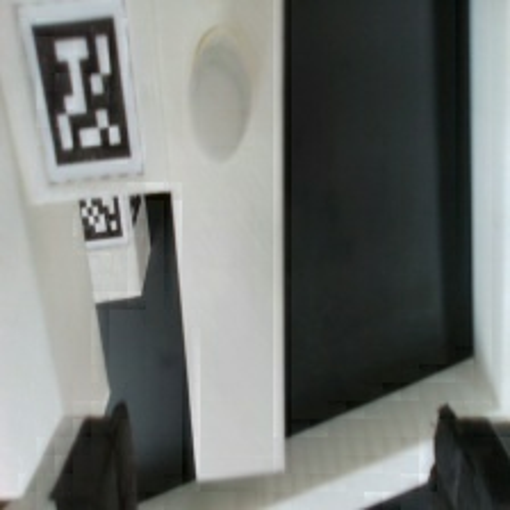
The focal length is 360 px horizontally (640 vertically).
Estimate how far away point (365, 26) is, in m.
0.18
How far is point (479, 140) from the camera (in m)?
0.20
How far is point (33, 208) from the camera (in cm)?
10.1
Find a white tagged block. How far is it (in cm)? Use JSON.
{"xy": [76, 51], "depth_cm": 8.8}
